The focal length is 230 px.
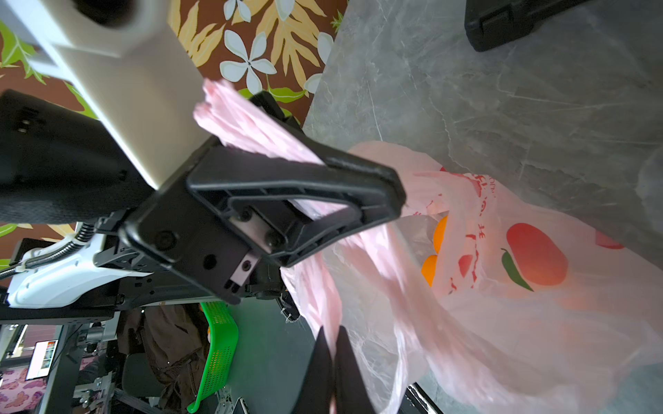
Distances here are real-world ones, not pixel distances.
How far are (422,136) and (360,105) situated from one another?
188mm

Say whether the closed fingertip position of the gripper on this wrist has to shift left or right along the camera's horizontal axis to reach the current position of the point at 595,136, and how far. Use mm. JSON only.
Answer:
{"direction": "right", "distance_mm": 298}

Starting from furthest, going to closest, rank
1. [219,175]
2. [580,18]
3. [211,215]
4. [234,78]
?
[234,78], [580,18], [211,215], [219,175]

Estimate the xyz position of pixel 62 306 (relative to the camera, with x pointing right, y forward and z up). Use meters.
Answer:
(-0.358, 0.310, -0.125)

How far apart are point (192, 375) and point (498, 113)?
0.997m

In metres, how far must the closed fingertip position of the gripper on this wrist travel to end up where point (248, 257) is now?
0.065

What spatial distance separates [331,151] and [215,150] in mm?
52

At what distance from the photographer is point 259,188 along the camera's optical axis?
88mm

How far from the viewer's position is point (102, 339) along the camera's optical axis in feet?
2.421

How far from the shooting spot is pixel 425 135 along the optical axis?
0.409m

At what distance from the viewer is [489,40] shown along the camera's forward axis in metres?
0.336

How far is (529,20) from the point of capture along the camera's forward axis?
0.299 metres

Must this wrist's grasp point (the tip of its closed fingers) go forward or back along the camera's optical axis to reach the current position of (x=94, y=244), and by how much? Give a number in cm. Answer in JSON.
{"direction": "forward", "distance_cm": 12.6}

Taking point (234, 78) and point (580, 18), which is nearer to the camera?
point (580, 18)

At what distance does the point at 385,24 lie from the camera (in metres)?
0.526

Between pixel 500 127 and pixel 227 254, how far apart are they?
0.382 m

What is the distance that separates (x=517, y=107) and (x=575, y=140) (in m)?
0.078

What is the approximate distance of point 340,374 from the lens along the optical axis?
0.068m

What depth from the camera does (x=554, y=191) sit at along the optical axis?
277mm

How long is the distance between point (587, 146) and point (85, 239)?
21.23 inches

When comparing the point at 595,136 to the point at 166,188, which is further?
the point at 595,136

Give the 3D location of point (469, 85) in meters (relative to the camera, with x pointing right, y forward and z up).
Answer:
(0.221, 0.368, 0.179)

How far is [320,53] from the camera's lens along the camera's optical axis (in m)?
0.718

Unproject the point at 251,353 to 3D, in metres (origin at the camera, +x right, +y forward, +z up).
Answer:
(-0.230, 0.684, -0.403)

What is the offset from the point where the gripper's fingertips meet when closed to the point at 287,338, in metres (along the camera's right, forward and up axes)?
(-0.105, 0.482, -0.256)

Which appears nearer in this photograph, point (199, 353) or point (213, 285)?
point (213, 285)

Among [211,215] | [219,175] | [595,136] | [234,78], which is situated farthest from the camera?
[234,78]
